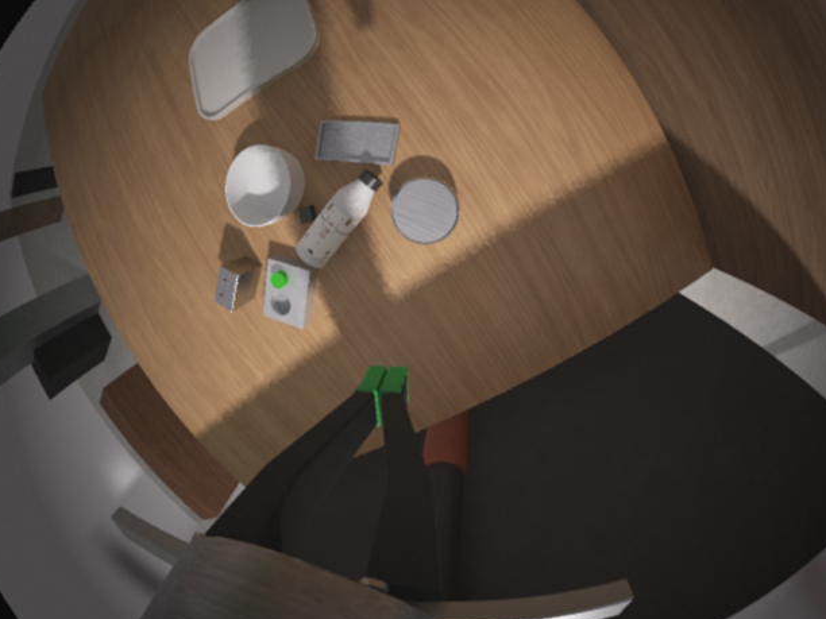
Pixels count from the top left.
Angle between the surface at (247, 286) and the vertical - 0 deg
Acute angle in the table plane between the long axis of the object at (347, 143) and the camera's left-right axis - 8 deg
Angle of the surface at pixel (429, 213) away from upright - 90 deg
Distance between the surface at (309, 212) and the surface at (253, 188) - 11.6 centimetres
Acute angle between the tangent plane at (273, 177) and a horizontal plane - 0 deg
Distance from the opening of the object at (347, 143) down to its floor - 0.8 centimetres
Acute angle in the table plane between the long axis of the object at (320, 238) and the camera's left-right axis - 48 deg
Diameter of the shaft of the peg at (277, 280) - 2.5 centimetres
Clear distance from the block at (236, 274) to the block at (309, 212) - 10.6 centimetres
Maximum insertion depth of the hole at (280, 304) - 2.0 centimetres
